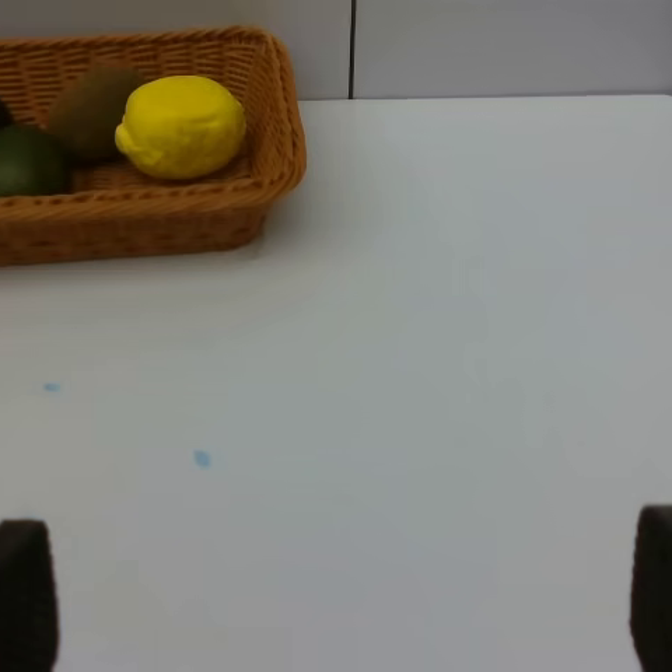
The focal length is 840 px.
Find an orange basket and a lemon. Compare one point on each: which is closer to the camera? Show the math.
Orange basket: at (119, 213), depth ≈ 48.1 cm
Lemon: at (182, 129), depth ≈ 54.0 cm
Depths: 48.1 < 54.0
Answer: orange basket
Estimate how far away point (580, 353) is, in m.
0.493
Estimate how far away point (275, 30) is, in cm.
62.2
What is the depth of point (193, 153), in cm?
55.3
